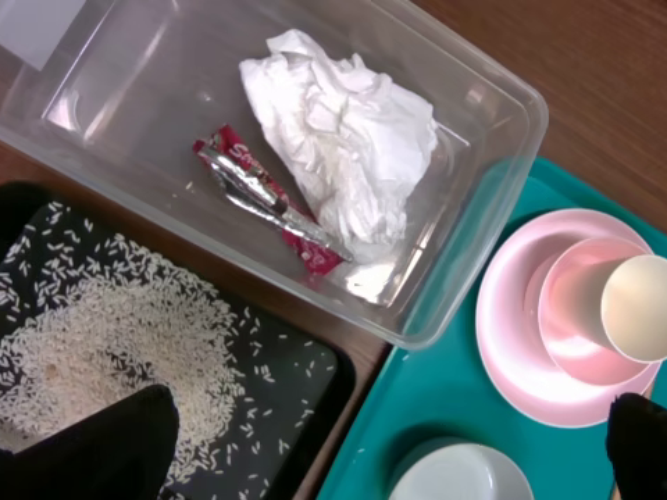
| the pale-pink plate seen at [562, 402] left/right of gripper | right |
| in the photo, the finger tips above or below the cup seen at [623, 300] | below |
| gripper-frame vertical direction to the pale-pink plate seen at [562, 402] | down |
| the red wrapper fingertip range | 26 cm |
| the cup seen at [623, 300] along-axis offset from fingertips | 21 cm |
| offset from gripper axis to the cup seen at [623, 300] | 17 cm right / 10 cm down |
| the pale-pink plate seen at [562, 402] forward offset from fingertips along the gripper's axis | 23 cm |
